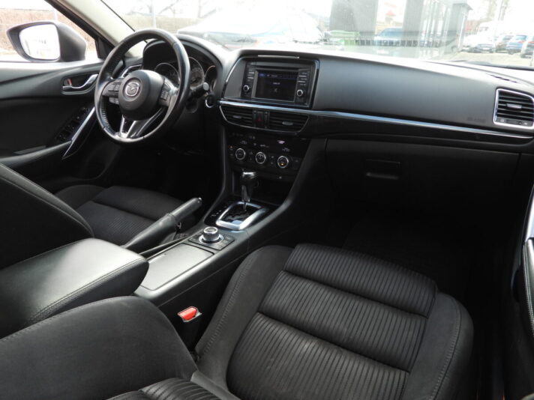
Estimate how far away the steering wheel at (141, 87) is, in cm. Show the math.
Edge pixels: (142, 29), (141, 142)
Real span ≈ 35.2 cm
Span in the image = √((142 − 141)² + (142 − 29)²) = 113 px
Focal length ≈ 370 px
Distance from the camera = focal length × real span / span in the image = 370 × 35.2 / 113 = 115.3 cm
